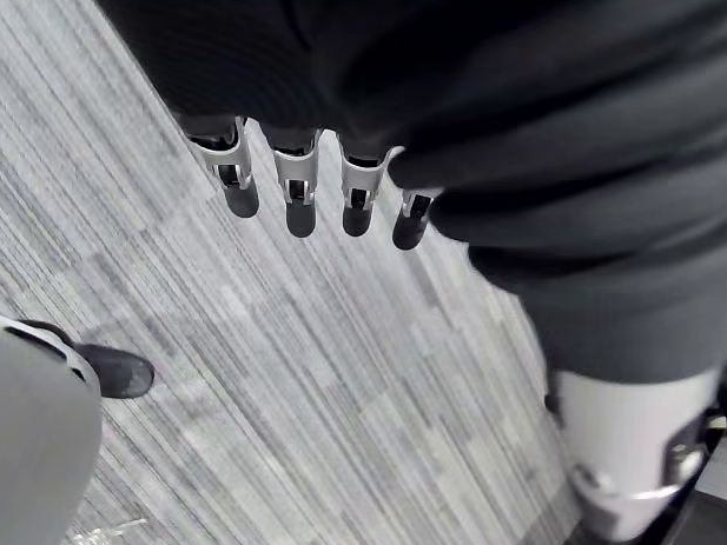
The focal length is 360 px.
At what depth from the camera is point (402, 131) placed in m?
0.073

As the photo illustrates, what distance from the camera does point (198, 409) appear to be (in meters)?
0.584

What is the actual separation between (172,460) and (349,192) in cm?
59.5

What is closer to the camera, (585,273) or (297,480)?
(585,273)

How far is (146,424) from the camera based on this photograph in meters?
0.554

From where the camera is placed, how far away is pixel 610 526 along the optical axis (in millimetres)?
172

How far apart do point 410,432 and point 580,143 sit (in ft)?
2.535

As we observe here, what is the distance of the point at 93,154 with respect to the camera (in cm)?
54.6

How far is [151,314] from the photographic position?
56.5cm

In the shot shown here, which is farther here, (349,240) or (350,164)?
(349,240)

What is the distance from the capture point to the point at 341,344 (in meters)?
0.690

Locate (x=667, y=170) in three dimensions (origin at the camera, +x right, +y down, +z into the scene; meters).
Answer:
(0.054, -0.018, 0.063)

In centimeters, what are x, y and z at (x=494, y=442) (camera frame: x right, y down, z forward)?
(31.3, 40.6, 82.9)

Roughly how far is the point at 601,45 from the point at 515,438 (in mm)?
984

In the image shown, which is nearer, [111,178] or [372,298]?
[111,178]

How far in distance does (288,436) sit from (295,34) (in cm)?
67.4

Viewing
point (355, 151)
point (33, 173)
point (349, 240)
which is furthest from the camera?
point (349, 240)

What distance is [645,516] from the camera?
157 millimetres

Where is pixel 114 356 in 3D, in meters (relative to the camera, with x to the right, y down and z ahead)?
(-0.369, 0.125, 0.538)

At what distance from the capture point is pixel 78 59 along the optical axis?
0.548m

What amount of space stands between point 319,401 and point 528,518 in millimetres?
646

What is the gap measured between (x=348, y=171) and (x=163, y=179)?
0.535m

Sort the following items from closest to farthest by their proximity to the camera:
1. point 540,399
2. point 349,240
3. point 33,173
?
point 33,173 < point 349,240 < point 540,399
